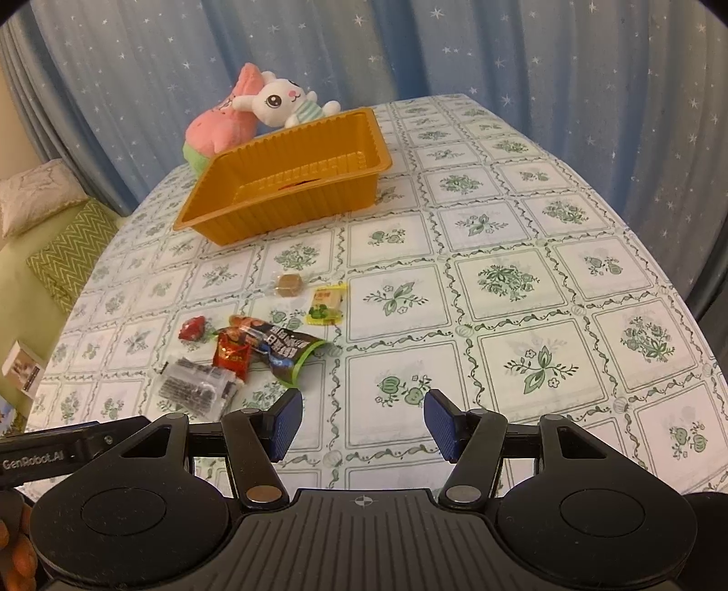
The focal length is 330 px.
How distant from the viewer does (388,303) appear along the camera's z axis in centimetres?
28.9

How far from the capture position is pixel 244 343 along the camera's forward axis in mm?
269

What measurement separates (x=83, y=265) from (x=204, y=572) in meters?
1.408

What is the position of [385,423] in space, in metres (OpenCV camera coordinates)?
(0.015, 0.073, 0.220)

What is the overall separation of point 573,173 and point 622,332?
26.3cm

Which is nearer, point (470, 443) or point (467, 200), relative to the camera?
point (470, 443)

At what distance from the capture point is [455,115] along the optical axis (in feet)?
1.813

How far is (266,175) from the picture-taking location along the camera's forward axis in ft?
1.668

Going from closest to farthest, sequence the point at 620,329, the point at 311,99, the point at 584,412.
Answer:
the point at 584,412 → the point at 620,329 → the point at 311,99

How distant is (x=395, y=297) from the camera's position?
29.1 cm

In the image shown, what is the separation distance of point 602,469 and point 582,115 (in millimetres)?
930

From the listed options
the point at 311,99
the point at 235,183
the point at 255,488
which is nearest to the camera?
the point at 255,488

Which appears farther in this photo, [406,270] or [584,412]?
[406,270]

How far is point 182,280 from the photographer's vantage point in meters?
0.394

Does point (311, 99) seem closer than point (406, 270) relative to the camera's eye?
No

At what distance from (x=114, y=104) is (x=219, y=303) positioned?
1208 mm

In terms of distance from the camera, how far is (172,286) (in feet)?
1.286

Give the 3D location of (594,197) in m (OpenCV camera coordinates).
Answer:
(0.278, -0.141, 0.322)

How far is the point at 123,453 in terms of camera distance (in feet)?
0.200

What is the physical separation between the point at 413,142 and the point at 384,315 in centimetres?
35.6

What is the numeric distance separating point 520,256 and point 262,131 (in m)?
0.606

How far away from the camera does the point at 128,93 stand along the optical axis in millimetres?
790

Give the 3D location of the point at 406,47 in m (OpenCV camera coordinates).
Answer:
(0.107, -0.655, 0.643)
